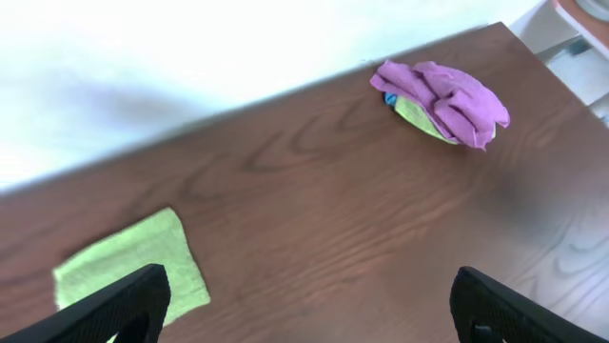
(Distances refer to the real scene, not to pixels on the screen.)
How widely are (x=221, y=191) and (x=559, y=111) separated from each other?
839mm

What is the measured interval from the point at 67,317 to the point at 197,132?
51.1 cm

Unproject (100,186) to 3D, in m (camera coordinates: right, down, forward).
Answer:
(-0.316, 0.022, 0.469)

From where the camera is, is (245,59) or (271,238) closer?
(271,238)

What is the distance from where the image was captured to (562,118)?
2.490 feet

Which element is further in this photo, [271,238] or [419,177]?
[419,177]

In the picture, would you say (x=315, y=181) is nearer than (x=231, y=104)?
Yes

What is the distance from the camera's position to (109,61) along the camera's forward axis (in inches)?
15.59

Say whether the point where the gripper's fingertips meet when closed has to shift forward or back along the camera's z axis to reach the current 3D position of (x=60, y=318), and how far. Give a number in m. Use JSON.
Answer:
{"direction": "back", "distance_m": 0.034}

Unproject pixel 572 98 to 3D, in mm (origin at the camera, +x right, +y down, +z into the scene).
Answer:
(698, -192, 803)

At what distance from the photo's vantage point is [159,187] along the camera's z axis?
487mm

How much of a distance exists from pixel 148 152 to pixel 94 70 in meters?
0.152

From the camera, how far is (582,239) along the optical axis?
2.005ft

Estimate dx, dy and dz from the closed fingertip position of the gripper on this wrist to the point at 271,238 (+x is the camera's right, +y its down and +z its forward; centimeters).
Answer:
(-5.4, 7.1, 39.2)

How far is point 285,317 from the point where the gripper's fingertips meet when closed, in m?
0.390

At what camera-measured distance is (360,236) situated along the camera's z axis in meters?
0.519

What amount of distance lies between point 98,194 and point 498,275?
2.208ft

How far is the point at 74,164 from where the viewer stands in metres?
0.494

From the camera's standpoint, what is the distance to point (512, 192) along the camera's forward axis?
62.5 cm

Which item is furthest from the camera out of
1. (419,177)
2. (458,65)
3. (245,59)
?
(458,65)

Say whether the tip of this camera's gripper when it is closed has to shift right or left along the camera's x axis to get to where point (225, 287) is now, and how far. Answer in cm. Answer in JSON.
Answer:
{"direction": "left", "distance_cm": 11.6}

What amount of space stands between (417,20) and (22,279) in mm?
837

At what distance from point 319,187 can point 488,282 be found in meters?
0.465

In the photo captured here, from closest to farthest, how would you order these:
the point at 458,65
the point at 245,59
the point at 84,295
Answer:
the point at 84,295 < the point at 245,59 < the point at 458,65

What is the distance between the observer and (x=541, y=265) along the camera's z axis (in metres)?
0.567

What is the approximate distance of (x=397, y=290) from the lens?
1.617ft

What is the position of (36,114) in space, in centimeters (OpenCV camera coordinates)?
(-35.3, -7.4, 39.9)
